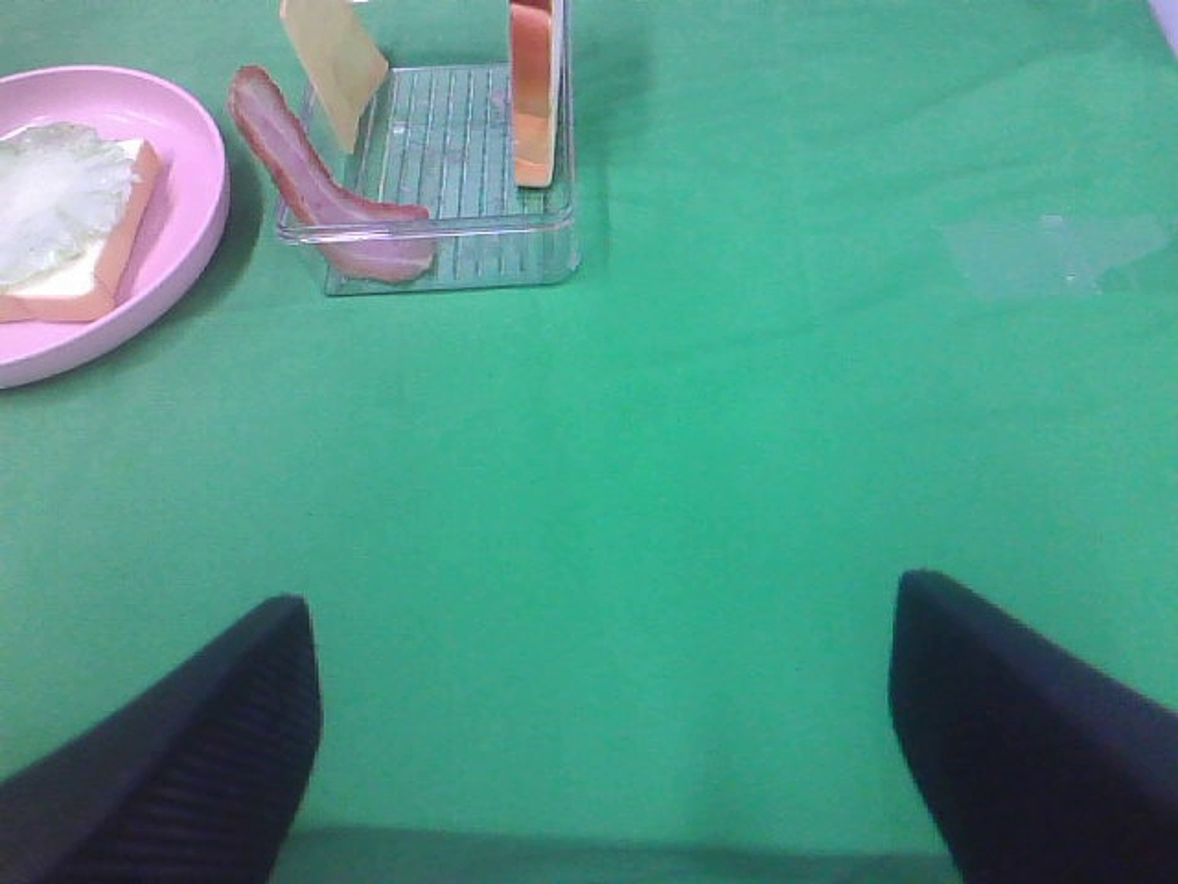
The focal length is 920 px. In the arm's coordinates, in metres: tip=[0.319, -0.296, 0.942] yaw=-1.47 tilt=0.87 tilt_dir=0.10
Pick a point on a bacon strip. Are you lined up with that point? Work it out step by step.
Bacon strip: at (277, 137)
Spot straight below the gripper: (571, 811)
Gap right in the image ≈ -0.124 m
Gap up in the image ≈ 0.261 m
Image right, in the arm's axes = (cos(yaw), sin(yaw)) = (cos(-1.47), sin(-1.47)) = (0.101, -0.995)
Image up, in the arm's axes = (-sin(yaw), cos(yaw)) = (0.995, 0.101)
Move = gap right × image right + gap up × image up = -0.124 × (0.101, -0.995) + 0.261 × (0.995, 0.101) = (0.247, 0.150) m
Goal = tip + move = (0.319, -0.296) + (0.247, 0.150) = (0.566, -0.146) m
Length of the move = √(0.247² + 0.150²) = 0.289 m
Lined up (within 0.02 m)? 0.289 ≥ 0.02, so no
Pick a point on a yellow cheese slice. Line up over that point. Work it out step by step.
Yellow cheese slice: at (345, 65)
Spot straight below the gripper: (571, 811)
Gap right in the image ≈ -0.116 m
Gap up in the image ≈ 0.356 m
Image right, in the arm's axes = (cos(yaw), sin(yaw)) = (cos(-1.47), sin(-1.47)) = (0.101, -0.995)
Image up, in the arm's axes = (-sin(yaw), cos(yaw)) = (0.995, 0.101)
Move = gap right × image right + gap up × image up = -0.116 × (0.101, -0.995) + 0.356 × (0.995, 0.101) = (0.343, 0.151) m
Goal = tip + move = (0.319, -0.296) + (0.343, 0.151) = (0.662, -0.145) m
Length of the move = √(0.343² + 0.151²) = 0.375 m
Lined up before moving (within 0.02 m)? 0.375 ≥ 0.02, so no
